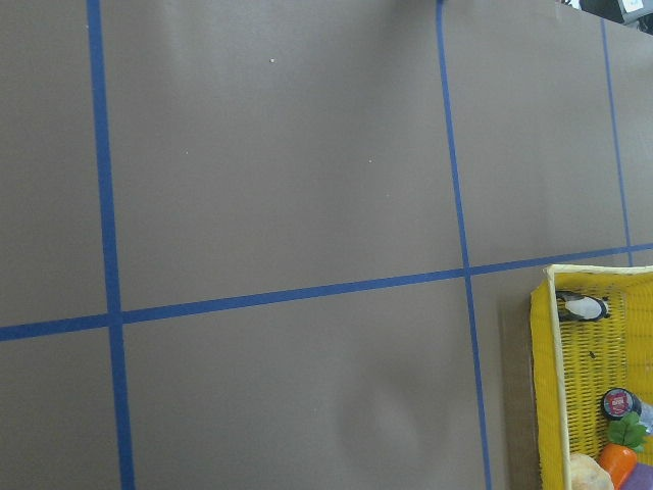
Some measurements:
Input: I need to know which is nearer the camera, the spot at pixel <45, 175> or the spot at pixel <244, 444>. Reply in plain English.
Output: It's the spot at pixel <45, 175>.
Input: Between the spot at pixel <309, 358> and the spot at pixel <86, 251>, which is nearer the lens? Reply in plain English.
Output: The spot at pixel <86, 251> is nearer.
Input: Give an estimate of the distance between the spot at pixel <45, 175> and the spot at pixel <86, 251>. Reply in plain English.
Output: They're about 65 millimeters apart.
Input: How far away from the viewer does the spot at pixel <121, 200> sit? Reply in plain English.
Output: The depth is 385 millimeters.
Input: How far from the spot at pixel <129, 101> is the spot at pixel <309, 358>? Reply in plain English.
Output: Best guess: 282 millimeters.
Input: camera to the spot at pixel <129, 101> distance pls
Reply in plain English.
Output: Approximately 395 millimeters.
Input: How far away from the viewer does the spot at pixel <121, 63> sit? Reply in plain English.
Output: Around 395 millimeters.
Input: Let me check the distance from the spot at pixel <121, 63> to the spot at pixel <244, 444>. Reply in plain English.
Output: Approximately 343 millimeters.
